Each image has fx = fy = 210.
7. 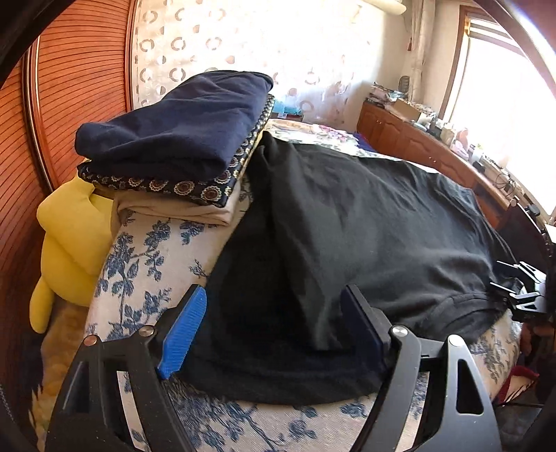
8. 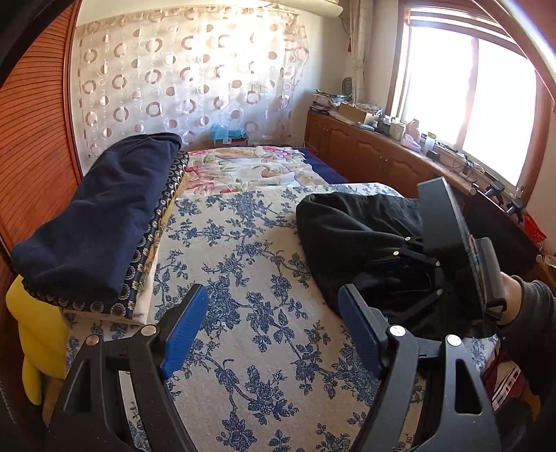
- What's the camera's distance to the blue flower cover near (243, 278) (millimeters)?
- 244 millimeters
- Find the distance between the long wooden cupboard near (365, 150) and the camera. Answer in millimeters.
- 1518 millimeters
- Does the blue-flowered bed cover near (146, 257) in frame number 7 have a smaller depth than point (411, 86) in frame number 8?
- Yes
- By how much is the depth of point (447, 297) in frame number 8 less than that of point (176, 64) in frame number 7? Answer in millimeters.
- 1174 millimeters
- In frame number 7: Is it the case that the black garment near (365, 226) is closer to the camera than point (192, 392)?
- No
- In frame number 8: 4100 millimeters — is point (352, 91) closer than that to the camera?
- Yes
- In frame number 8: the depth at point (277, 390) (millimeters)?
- 151 millimeters
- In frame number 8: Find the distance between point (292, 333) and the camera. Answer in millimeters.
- 198 millimeters
